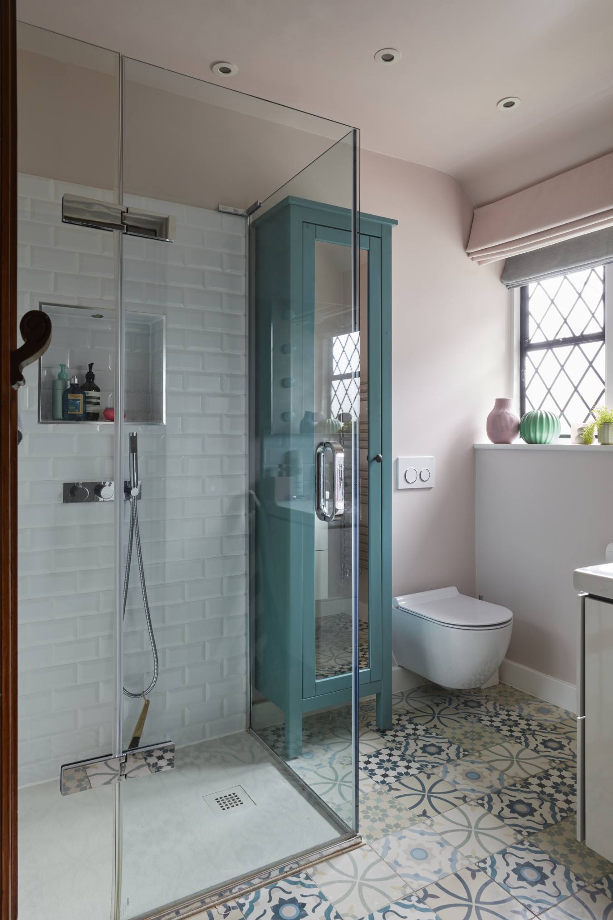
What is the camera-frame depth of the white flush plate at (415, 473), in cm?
281.6
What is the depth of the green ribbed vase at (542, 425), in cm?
277.1
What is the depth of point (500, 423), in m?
2.932
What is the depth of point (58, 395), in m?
1.294
